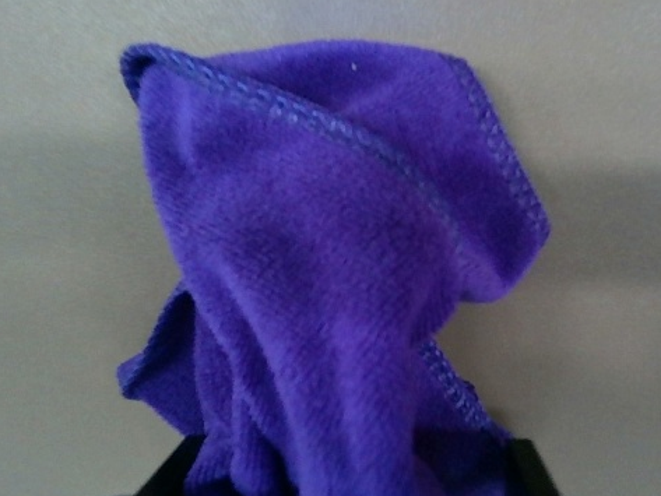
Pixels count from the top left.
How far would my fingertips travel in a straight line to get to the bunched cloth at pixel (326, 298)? 3.4 inches
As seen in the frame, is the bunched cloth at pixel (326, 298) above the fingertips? yes
